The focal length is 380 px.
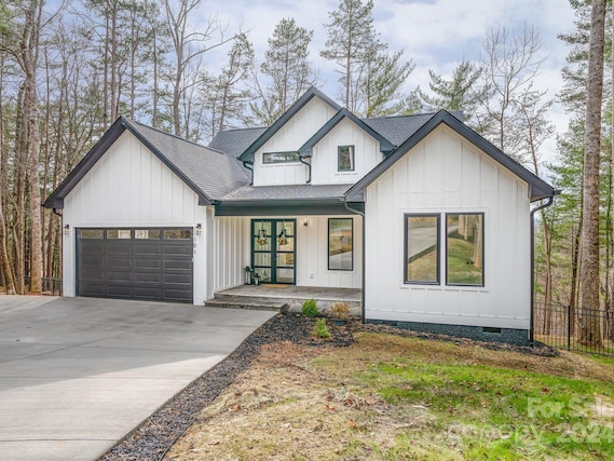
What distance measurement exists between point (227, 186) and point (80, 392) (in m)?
7.89

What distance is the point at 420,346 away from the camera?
7140 mm

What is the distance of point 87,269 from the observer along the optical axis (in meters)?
10.9

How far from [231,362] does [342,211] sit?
16.1ft

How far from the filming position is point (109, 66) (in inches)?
694

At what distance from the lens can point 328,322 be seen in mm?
8915

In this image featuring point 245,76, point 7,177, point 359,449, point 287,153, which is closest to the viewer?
point 359,449

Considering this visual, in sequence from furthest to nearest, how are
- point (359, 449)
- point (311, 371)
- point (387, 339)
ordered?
point (387, 339), point (311, 371), point (359, 449)

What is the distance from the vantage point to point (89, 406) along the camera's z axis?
3880 mm

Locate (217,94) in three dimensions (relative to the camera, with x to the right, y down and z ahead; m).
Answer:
(-5.08, -7.69, 21.27)

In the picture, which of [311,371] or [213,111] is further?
[213,111]

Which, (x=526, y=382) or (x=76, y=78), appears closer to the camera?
(x=526, y=382)

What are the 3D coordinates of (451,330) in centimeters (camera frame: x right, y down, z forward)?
(297, 207, 793)

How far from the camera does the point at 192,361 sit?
220 inches

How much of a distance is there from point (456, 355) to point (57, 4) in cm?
1646

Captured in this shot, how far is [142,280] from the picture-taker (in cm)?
1042

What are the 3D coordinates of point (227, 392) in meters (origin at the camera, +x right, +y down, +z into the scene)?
(-0.97, 1.95, 4.55)

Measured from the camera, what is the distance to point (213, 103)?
21365 millimetres

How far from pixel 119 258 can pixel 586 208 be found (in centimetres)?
1165

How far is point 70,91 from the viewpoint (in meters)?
17.0

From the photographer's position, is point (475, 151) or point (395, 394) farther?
point (475, 151)

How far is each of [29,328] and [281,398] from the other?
20.1 ft

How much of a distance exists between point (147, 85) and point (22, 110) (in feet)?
19.1
